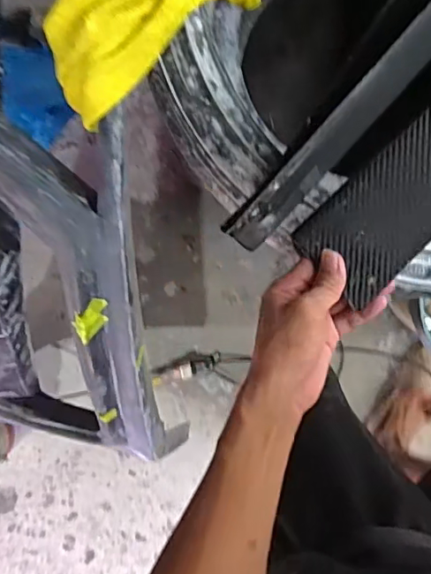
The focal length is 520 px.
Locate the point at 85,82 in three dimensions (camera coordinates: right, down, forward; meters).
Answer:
(-0.117, -0.184, 0.459)

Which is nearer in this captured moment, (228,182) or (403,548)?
(403,548)

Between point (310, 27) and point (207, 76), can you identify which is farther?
point (310, 27)

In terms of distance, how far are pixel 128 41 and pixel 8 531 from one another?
1294 millimetres

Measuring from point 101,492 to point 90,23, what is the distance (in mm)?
1164

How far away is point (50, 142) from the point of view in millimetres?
1187

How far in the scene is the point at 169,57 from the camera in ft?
1.514

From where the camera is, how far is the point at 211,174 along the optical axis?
491 mm

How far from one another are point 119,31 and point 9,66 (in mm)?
763

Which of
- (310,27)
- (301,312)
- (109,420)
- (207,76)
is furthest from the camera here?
(310,27)

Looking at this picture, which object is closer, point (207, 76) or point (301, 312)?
point (301, 312)

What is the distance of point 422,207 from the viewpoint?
1.362ft

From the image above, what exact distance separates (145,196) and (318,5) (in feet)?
2.016

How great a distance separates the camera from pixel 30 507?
4.424 ft

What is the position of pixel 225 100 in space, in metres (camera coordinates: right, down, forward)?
(0.009, -0.173, 0.467)

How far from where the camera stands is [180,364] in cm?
124.6

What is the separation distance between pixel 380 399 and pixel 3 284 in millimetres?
931

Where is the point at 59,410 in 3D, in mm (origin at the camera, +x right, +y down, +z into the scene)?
(-314, 246, 1112)

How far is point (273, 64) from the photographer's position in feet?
3.490

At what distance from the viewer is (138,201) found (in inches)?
48.12

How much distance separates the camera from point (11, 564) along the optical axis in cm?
137.6

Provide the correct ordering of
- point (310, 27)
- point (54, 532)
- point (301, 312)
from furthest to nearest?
point (54, 532) → point (310, 27) → point (301, 312)

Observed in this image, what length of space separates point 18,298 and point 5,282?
0.153 ft
